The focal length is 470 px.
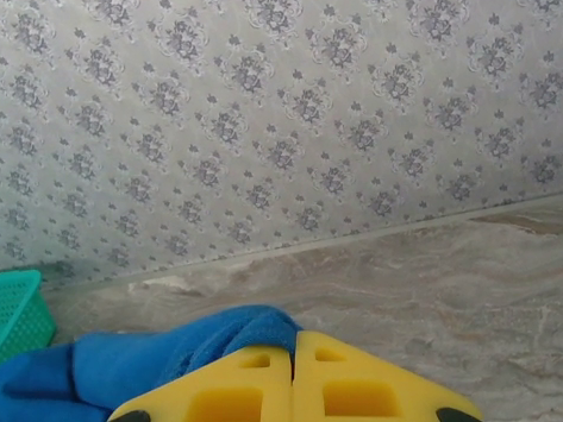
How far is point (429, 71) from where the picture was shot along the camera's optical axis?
1.805 feet

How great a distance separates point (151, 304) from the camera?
76.0 centimetres

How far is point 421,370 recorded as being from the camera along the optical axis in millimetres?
528

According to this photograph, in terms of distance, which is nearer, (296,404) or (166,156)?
(296,404)

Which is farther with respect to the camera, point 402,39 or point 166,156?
point 166,156

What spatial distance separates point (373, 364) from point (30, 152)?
0.713 m

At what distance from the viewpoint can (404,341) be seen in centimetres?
57.1

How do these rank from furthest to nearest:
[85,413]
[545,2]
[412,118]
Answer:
[412,118], [545,2], [85,413]

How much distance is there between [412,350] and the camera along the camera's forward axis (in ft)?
1.837

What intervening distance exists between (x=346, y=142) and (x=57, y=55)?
1.259 feet

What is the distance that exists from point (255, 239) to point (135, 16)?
387mm

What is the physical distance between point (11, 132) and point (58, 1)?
0.223 meters

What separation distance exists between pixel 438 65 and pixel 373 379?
0.541 meters

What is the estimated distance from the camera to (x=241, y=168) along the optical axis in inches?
26.30

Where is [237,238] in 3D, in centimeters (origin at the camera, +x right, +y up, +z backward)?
(-7.2, -4.4, -76.9)

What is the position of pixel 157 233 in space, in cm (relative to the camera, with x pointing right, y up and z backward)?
(-20.4, -3.7, -77.3)

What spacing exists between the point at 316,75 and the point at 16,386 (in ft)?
1.428

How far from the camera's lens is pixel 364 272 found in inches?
26.12

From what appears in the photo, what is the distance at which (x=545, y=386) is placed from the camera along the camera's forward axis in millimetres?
483

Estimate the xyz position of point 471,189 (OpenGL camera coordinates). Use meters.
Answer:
(0.278, 0.032, -0.672)

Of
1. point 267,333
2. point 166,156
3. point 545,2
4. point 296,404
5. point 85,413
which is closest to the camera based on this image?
point 296,404

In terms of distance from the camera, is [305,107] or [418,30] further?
[305,107]

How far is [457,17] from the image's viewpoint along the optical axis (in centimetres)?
50.3
